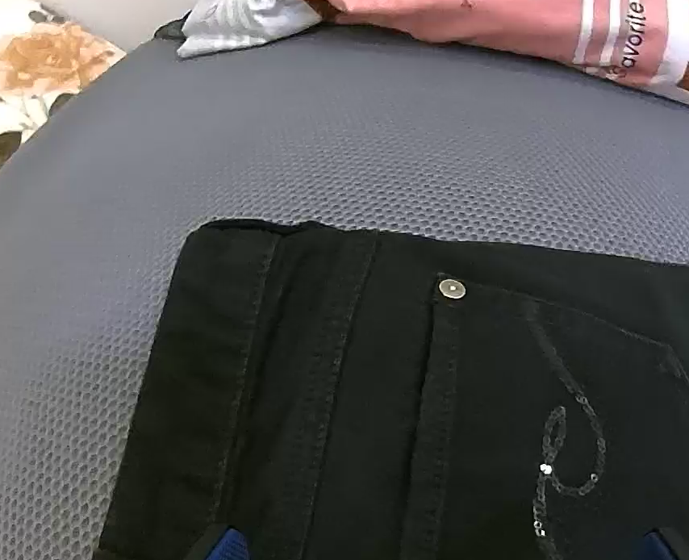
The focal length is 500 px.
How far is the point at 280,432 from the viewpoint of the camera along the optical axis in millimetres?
150

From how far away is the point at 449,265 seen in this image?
0.192m

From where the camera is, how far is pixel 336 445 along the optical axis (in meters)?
0.148

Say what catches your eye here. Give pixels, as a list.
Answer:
- grey mesh mat [35,325]

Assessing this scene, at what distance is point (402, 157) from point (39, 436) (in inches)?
10.06

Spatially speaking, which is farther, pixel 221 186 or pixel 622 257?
pixel 221 186

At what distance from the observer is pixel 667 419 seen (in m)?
0.151

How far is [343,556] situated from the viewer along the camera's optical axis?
0.126 m

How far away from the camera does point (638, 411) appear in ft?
0.502

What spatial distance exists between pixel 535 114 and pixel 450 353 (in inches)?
10.02

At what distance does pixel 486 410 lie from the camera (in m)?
0.153

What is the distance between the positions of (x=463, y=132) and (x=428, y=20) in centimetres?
16.2

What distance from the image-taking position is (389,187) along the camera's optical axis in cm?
28.4

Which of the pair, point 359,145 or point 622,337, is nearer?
point 622,337

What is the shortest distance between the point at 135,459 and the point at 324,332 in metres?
0.077

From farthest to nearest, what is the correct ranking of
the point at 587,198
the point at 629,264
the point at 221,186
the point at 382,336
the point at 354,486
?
the point at 221,186
the point at 587,198
the point at 629,264
the point at 382,336
the point at 354,486

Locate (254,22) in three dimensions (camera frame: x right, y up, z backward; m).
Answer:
(-0.101, 0.266, -0.454)

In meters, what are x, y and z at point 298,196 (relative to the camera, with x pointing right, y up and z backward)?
(-0.028, 0.049, -0.286)
